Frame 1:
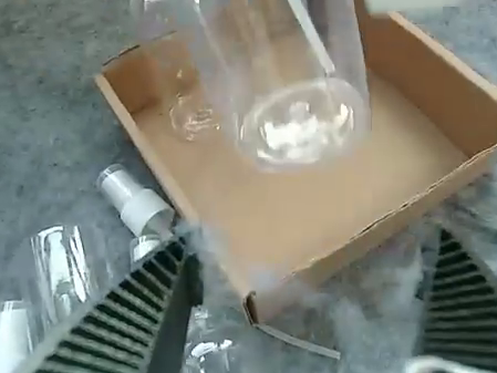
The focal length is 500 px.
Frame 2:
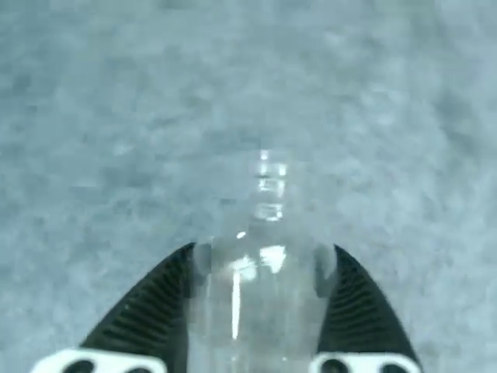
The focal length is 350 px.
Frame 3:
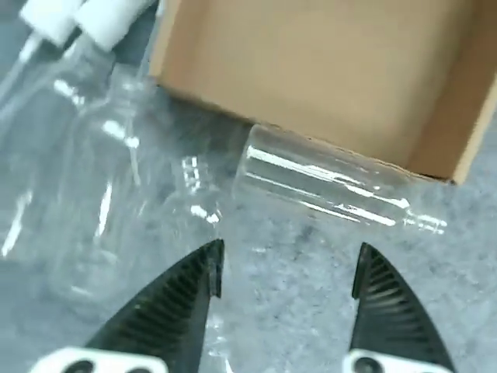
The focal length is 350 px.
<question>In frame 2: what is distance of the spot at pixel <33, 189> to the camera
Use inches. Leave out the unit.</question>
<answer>4.5</answer>
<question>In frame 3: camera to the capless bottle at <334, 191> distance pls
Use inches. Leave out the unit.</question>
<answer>8.0</answer>
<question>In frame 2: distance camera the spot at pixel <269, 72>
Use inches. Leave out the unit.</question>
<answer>4.2</answer>
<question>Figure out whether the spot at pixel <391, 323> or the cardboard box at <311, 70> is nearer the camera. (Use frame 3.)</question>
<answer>spot at pixel <391, 323></answer>
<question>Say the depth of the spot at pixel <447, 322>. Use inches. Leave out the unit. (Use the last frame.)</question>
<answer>8.3</answer>
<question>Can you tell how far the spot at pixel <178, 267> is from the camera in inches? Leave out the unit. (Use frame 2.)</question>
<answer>4.1</answer>
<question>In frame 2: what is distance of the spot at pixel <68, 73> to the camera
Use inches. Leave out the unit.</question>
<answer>4.1</answer>
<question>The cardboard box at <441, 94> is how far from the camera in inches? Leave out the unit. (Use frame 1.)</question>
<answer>10.5</answer>
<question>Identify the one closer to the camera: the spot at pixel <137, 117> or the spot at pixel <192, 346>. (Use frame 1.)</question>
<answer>spot at pixel <192, 346></answer>
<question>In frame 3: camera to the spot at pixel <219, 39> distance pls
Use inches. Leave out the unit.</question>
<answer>7.6</answer>
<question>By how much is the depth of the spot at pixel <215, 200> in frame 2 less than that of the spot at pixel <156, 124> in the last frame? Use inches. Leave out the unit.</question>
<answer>3.2</answer>
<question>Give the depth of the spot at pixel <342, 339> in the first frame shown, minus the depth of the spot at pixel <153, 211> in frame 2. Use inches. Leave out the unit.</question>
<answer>4.3</answer>
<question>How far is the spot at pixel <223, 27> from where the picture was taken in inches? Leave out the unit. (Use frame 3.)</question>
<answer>7.5</answer>
